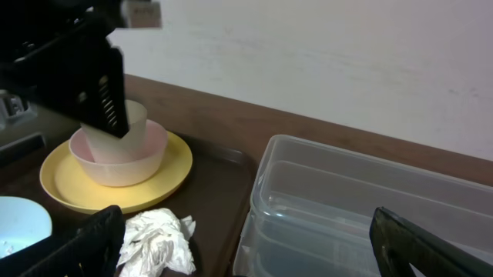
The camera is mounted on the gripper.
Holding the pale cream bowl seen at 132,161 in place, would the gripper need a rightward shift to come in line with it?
No.
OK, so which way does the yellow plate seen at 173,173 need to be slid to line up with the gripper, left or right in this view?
right
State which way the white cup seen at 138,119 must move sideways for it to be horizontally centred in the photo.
right
